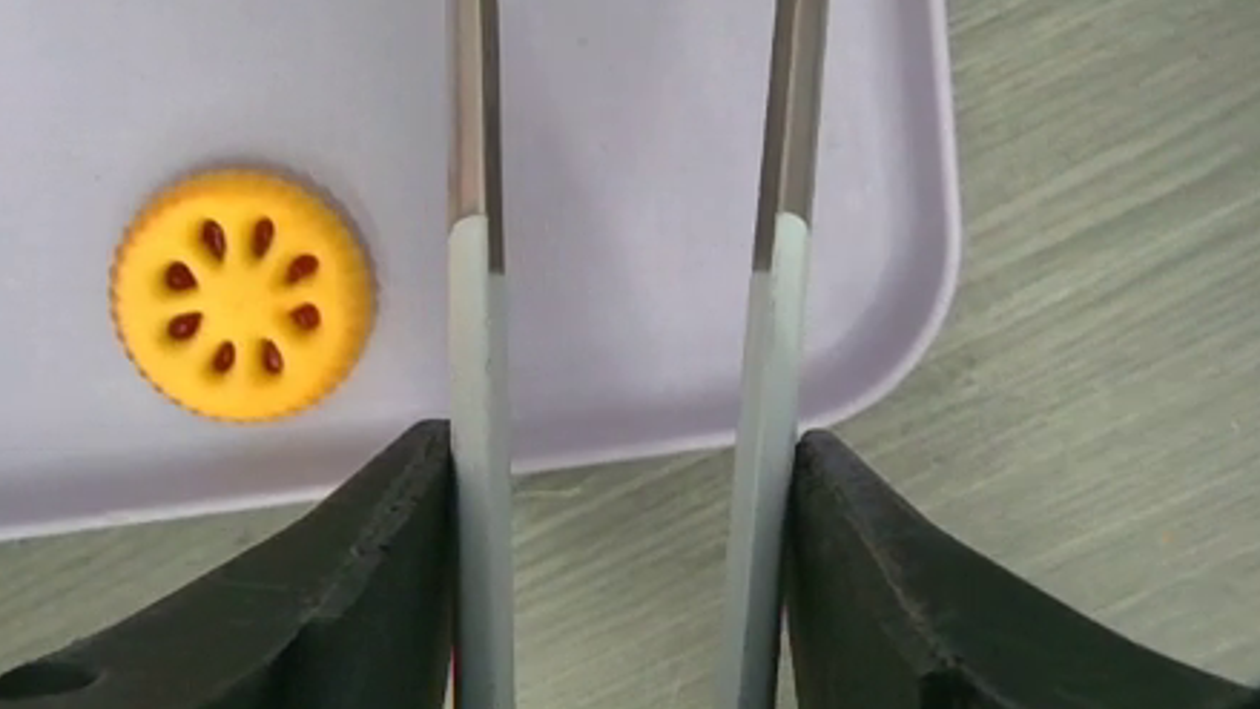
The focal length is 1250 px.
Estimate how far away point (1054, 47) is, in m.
0.23
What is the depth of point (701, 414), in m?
0.23
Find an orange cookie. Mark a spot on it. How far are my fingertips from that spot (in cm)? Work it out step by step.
Where the fingertips would meet: at (617, 456), depth ≈ 14.9 cm
Orange cookie: at (239, 282), depth ≈ 21.8 cm
Forward = object depth - fingertip depth = 21.8 - 14.9 = 6.9 cm
Right of the fingertips ≈ -6.8 cm
Down from the fingertips ≈ -2.2 cm
Straight-line distance = √(forward² + right² + down²) = √(6.9² + (-6.8)² + (-2.2)²) = 9.9 cm
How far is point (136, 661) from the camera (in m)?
0.08
